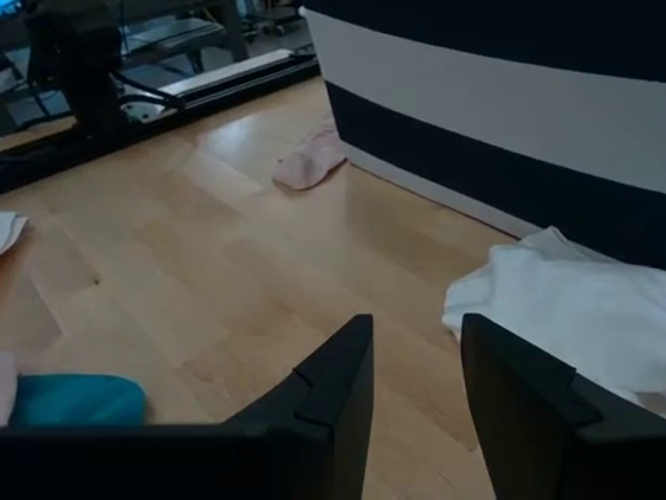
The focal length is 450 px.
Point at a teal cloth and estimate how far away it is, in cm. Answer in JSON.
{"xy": [60, 400], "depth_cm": 27.2}
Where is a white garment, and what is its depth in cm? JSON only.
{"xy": [607, 313], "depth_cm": 26.0}
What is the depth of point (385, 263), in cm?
37.5
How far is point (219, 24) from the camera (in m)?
2.501
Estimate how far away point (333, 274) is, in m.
0.369
